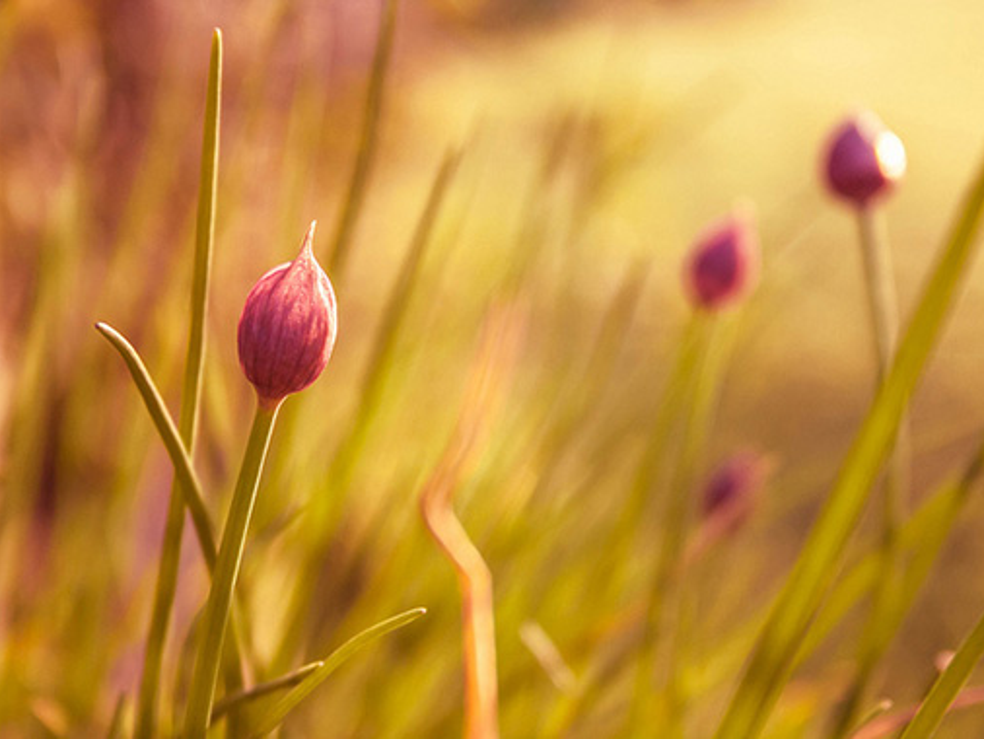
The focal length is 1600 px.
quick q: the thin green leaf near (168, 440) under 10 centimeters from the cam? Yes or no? no
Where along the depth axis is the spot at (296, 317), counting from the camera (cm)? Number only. 18.6
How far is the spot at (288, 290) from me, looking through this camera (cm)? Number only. 18.7
